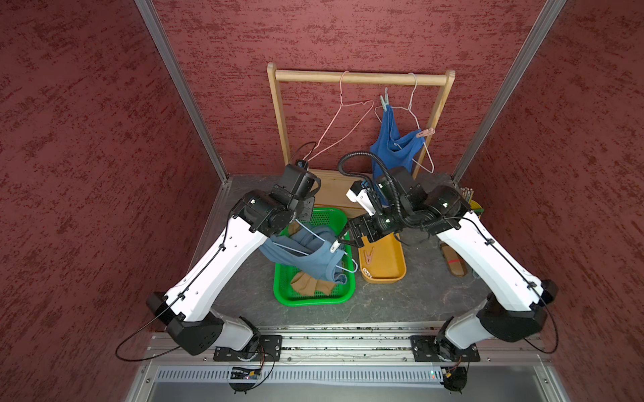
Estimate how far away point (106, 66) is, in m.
0.61
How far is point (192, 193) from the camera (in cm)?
99.1
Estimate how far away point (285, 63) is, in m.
0.84
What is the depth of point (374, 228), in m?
0.55
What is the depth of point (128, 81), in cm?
67.9
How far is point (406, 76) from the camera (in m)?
0.71
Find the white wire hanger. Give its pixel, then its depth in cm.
(432, 171), 74.4 cm
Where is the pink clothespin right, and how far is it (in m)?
(426, 132), 0.727 m
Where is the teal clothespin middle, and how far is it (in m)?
(385, 104), 0.866 m
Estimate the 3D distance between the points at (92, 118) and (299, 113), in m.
0.62
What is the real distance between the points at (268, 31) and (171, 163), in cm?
55.2
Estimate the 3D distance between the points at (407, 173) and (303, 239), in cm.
54.6
